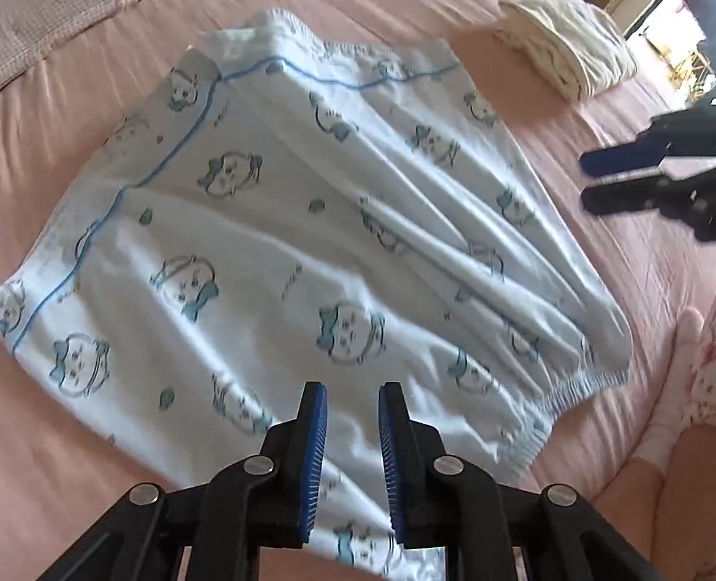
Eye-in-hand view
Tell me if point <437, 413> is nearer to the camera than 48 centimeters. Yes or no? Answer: yes
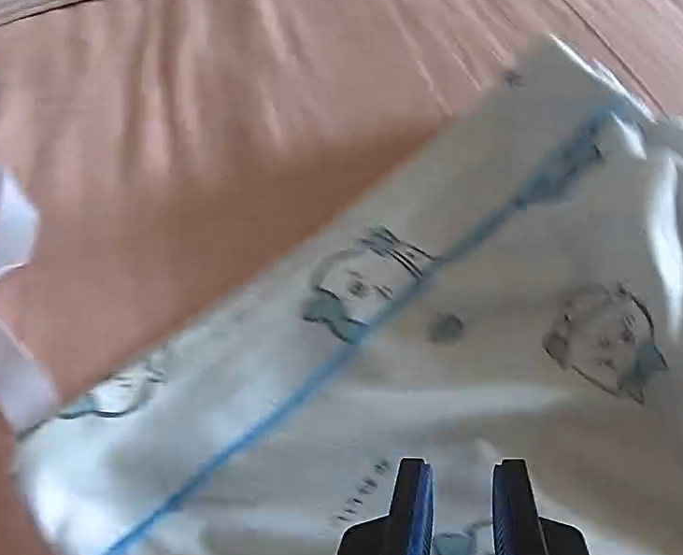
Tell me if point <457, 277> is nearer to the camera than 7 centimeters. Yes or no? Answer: no
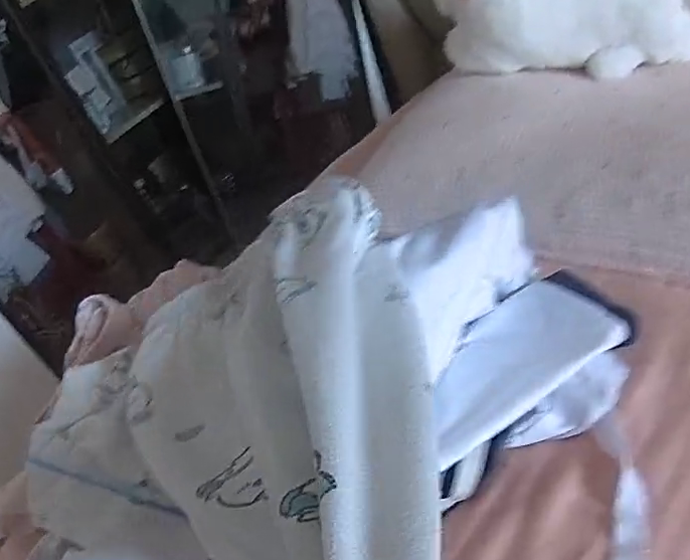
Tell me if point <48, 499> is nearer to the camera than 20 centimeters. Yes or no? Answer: no
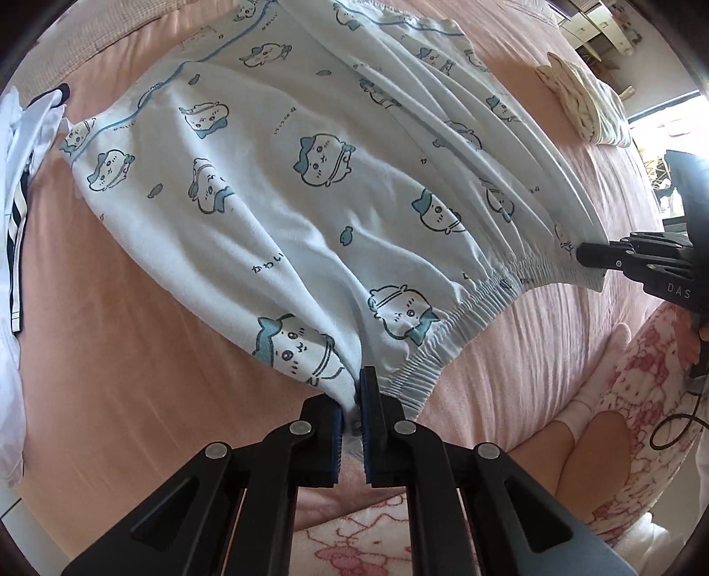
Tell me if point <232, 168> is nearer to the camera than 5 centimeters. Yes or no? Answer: no
